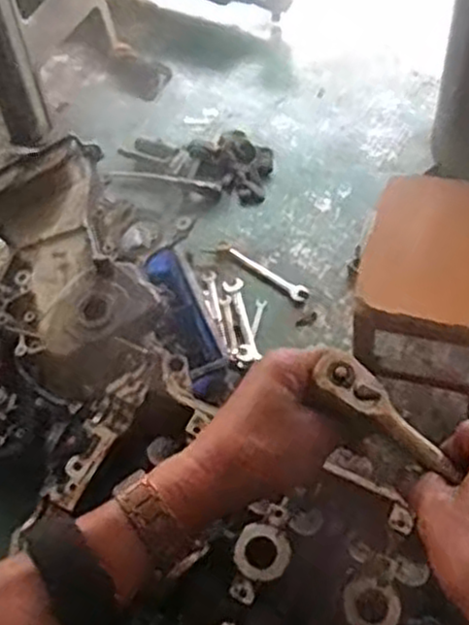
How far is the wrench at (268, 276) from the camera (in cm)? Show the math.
Edges: (223, 245), (307, 302)
Real size parallel to the image plane ~ 19.7 cm
Size in the image = sqrt((307 - 223)**2 + (302 - 245)**2) = 102 px
Focal length ~ 740 px
Depth = focal length * real size / size in the image = 740 * 19.7 / 102 = 142.9 cm
